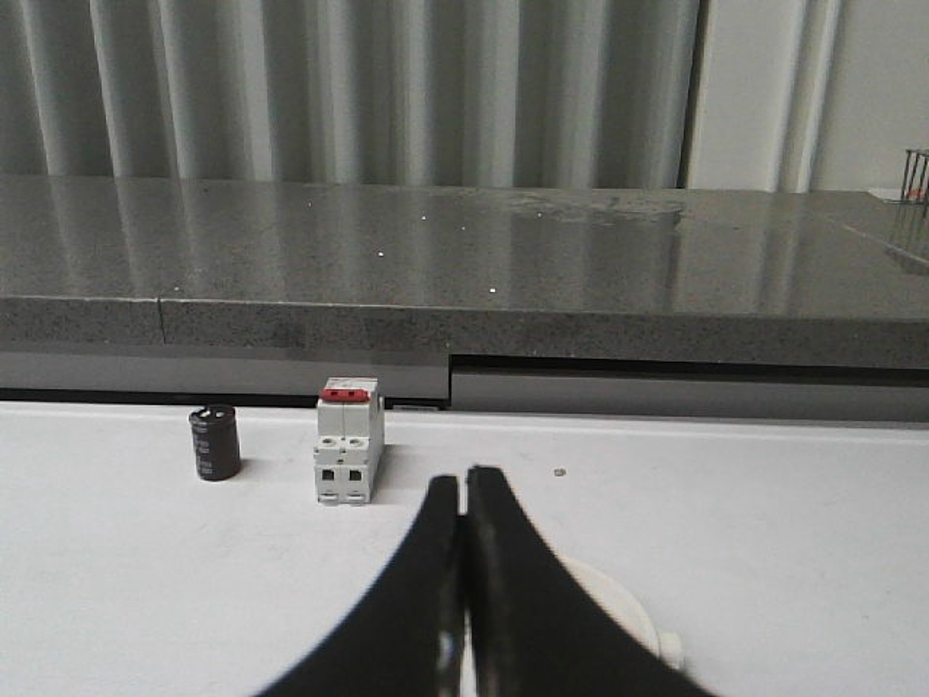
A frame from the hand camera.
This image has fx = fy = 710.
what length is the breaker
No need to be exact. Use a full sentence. The length of the breaker is about 8 centimeters.
